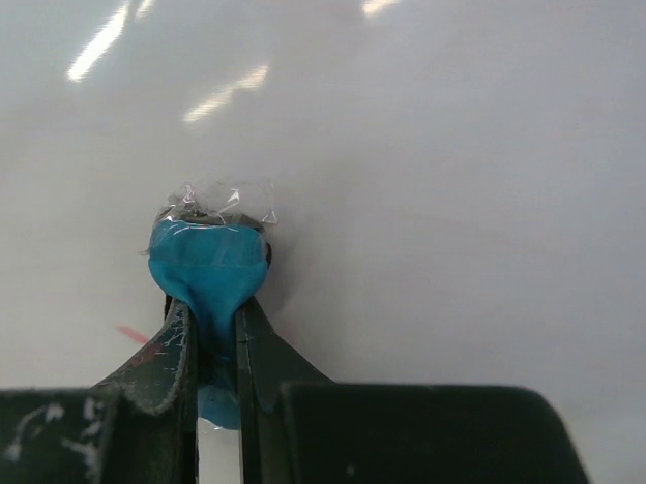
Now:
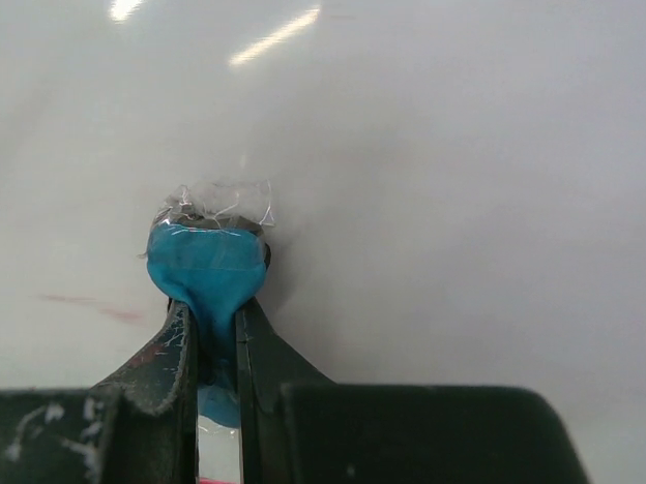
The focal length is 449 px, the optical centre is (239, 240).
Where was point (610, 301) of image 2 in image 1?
[350, 344]
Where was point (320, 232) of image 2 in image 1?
[121, 298]
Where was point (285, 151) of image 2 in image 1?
[78, 234]
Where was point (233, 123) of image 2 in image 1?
[33, 213]
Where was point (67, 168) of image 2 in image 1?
out of view
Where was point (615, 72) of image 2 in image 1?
[298, 170]
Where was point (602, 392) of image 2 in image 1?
hidden
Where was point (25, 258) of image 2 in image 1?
out of view
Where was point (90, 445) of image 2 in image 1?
on the gripper
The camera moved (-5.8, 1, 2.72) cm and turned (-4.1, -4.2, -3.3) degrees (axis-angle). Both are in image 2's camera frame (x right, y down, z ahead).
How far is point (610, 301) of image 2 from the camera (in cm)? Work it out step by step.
Same point in image 1: (350, 344)
Lens distortion: small
With the camera's turn undone = (350, 344) rotated by (4.1, 4.2, 3.3) degrees = (378, 320)
Disparity in x = 378 - 610 = -232 px
Pixels from centre = 378 - 239 = 139 px
Depth = (focal length * move right - pixels from centre * move ahead) / disparity = (449 * (-5.8) - 139 * 2.72) / (-232) = (-2604.2 - 378.08) / (-232) = -2982.28 / (-232) = 12.9 cm
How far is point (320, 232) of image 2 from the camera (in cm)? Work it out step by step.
Same point in image 1: (121, 298)
Lens distortion: small
With the camera's turn undone = (121, 298) rotated by (4.1, 4.2, 3.3) degrees = (154, 259)
Disparity in x = 154 - 320 = -166 px
Pixels from centre = 154 - 239 = -85 px
Depth = (focal length * move right - pixels from centre * move ahead) / disparity = (449 * (-5.8) - (-85) * 2.72) / (-166) = (-2604.2 - (-231.2)) / (-166) = -2373 / (-166) = 14.3 cm
